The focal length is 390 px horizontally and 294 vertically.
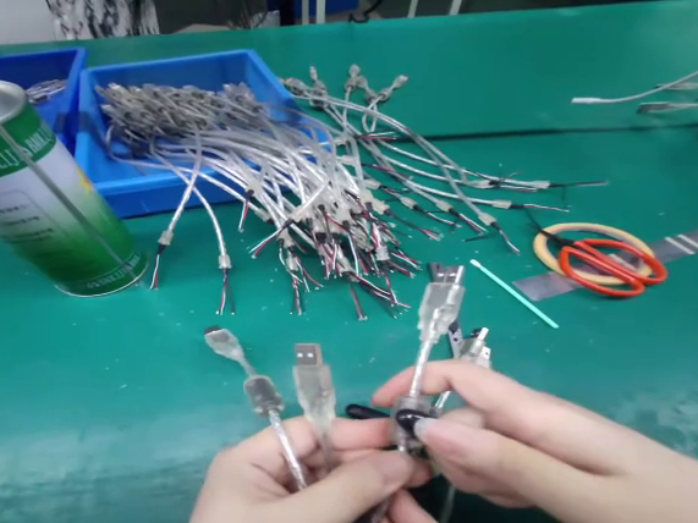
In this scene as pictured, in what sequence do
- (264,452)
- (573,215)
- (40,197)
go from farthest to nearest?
1. (573,215)
2. (40,197)
3. (264,452)

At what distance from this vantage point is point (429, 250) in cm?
37.4

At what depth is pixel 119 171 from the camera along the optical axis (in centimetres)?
41.1

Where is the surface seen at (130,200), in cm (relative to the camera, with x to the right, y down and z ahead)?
(-21.2, -7.8, 35.2)

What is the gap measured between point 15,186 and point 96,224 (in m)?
0.065

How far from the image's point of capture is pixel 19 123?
0.596 ft

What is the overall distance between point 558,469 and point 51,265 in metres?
0.325

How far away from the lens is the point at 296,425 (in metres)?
0.167

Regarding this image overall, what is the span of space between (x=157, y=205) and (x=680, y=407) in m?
0.461

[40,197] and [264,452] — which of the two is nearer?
[264,452]

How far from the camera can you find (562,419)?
14.8cm

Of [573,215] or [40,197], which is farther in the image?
[573,215]

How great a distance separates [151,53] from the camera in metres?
0.988

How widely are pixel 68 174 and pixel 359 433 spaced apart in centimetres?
25.8

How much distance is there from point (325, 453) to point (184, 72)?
0.673 meters

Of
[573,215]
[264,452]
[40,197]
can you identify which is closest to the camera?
[264,452]

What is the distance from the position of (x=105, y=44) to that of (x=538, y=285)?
132.4 centimetres

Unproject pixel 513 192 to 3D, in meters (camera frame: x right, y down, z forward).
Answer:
(0.165, -0.091, 0.440)

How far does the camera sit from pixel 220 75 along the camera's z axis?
57.5cm

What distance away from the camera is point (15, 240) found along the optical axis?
220 millimetres

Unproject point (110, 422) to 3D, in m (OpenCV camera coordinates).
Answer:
(-0.159, 0.143, 0.227)

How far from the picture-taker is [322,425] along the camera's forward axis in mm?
162
